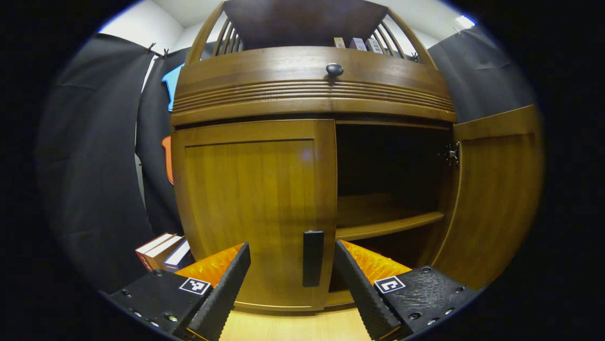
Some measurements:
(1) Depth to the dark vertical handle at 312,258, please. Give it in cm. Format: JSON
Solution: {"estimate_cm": 24.1}
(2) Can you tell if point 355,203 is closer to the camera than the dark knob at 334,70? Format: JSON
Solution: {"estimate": false}
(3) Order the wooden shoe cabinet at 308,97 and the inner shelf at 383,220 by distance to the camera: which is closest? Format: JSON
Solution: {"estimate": "wooden shoe cabinet"}
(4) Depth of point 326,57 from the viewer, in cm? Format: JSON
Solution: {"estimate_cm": 22.5}
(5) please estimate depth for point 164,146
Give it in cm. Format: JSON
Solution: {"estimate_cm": 60.8}
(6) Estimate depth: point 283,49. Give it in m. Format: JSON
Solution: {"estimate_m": 0.220}
